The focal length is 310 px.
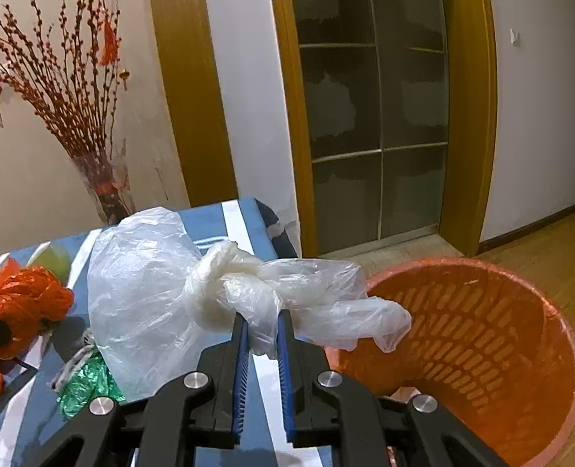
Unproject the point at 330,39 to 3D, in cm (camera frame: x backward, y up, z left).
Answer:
(-112.3, 82.5, -19.8)

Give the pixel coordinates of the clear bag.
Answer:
(165,299)

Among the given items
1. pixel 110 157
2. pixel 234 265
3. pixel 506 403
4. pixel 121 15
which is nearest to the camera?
pixel 234 265

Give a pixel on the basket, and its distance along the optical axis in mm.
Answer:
(490,319), 333 mm

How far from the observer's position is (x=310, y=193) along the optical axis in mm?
1084

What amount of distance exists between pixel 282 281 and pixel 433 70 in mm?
1637

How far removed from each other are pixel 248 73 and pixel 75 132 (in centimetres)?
55.4

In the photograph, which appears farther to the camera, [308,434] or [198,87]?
[198,87]

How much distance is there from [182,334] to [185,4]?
0.937 metres

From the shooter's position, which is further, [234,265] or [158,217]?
[158,217]

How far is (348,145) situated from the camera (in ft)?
4.509

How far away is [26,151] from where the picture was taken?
73.7cm

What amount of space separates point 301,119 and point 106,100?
1.991 ft

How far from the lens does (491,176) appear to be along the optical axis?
1.295m

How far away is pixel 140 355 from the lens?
13.7 centimetres

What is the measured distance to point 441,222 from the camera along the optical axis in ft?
5.617

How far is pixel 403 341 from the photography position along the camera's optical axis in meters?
0.393

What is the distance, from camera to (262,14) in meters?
0.772

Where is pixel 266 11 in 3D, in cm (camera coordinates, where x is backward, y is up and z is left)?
(-77.0, 68.5, 4.9)
